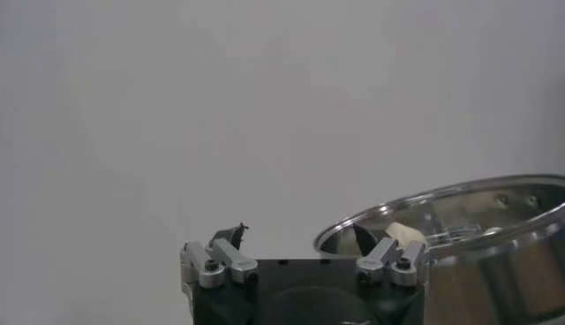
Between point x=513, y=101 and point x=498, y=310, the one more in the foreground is point x=498, y=310.
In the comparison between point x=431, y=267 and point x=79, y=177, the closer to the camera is point x=431, y=267.
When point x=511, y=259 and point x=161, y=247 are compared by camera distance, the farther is point x=161, y=247.
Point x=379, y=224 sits 47.6 centimetres from the camera.
